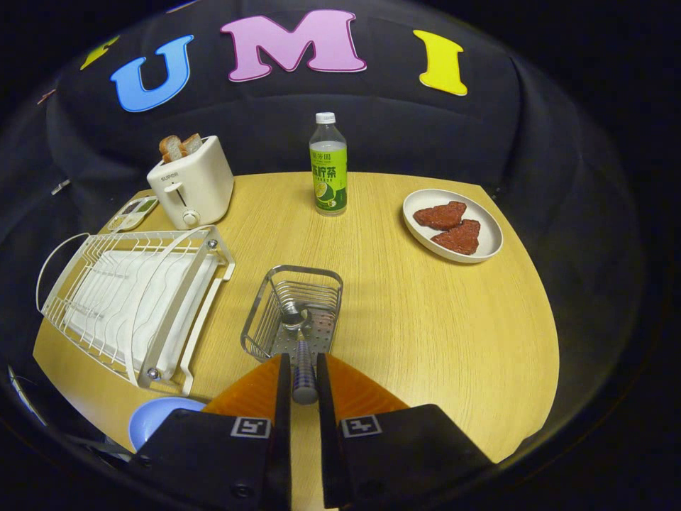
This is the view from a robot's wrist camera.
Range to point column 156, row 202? 50 cm.
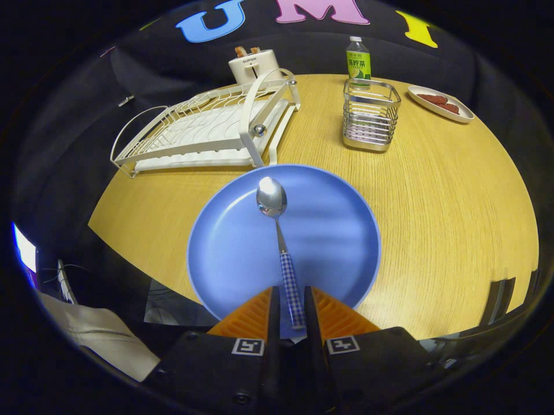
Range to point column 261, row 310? 10 cm.
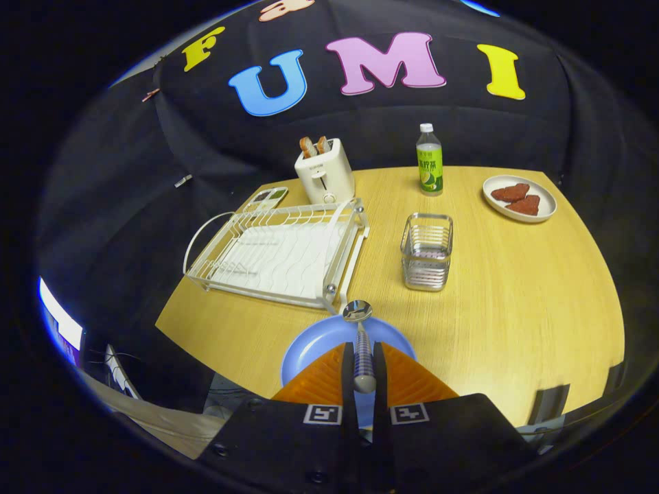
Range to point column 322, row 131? 74 cm.
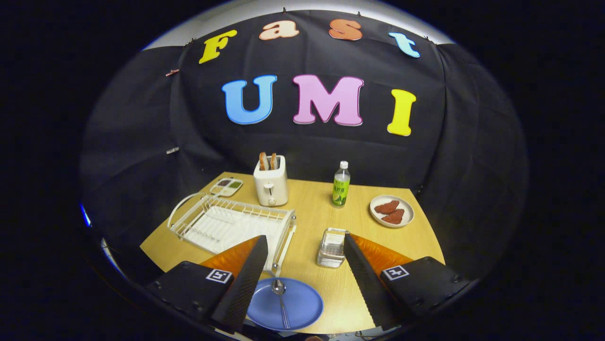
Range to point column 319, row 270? 35 cm.
